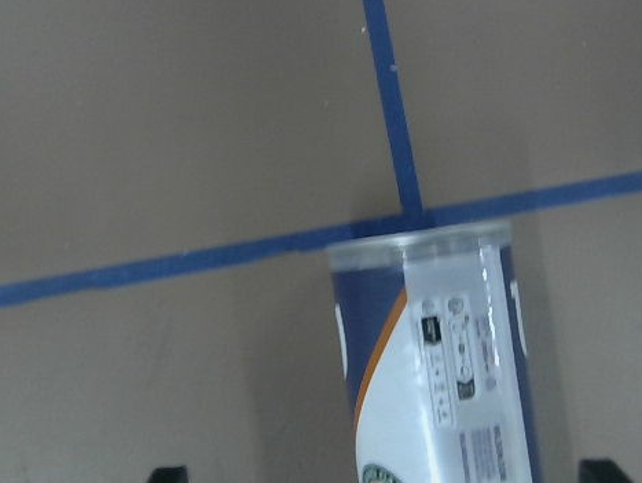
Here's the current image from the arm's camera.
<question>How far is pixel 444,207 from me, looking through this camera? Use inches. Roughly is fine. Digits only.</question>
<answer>12</answer>
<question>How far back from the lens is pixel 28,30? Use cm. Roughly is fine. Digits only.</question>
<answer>29</answer>
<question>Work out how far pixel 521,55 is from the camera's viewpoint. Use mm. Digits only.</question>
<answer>309</answer>
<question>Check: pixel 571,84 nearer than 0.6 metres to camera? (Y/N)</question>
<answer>Y</answer>
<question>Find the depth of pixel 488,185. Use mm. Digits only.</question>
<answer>306</answer>
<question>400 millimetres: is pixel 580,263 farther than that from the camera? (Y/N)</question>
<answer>N</answer>
